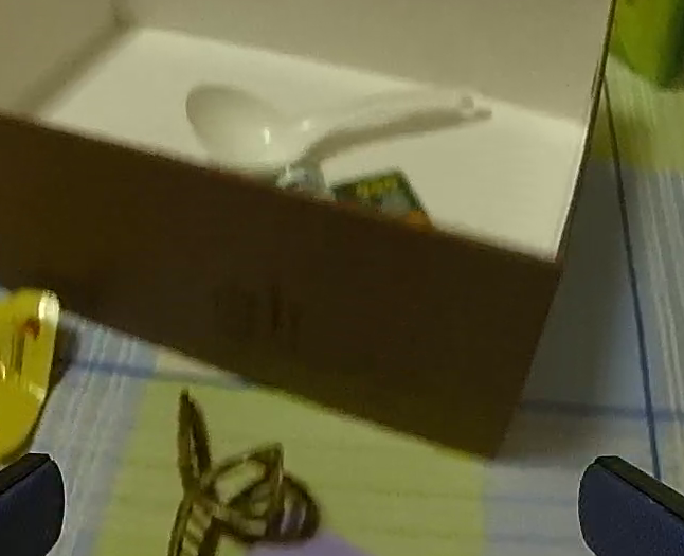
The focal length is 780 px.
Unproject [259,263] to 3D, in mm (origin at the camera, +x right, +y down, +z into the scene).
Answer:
(-29, -5, 281)

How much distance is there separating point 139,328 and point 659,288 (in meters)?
0.259

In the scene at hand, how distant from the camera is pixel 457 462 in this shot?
0.320m

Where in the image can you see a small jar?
(371, 191)

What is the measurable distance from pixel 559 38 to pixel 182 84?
0.783 ft

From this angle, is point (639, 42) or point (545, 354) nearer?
point (545, 354)

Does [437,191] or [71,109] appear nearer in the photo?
[437,191]

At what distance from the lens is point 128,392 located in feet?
1.116

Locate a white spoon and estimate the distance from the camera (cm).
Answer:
(282, 127), 44.1 cm

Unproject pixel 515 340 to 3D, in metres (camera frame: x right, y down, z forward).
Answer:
(0.058, 0.021, 0.261)

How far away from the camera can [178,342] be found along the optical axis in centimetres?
34.4

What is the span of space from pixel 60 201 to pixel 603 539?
0.248 m

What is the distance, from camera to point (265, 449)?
1.040 feet

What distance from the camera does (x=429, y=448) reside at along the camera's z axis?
0.325 meters

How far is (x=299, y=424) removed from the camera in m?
0.332

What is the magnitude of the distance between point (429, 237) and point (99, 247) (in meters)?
0.145

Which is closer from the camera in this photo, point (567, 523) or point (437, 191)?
point (567, 523)

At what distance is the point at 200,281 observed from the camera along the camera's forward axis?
0.304 m

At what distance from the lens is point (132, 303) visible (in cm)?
33.4
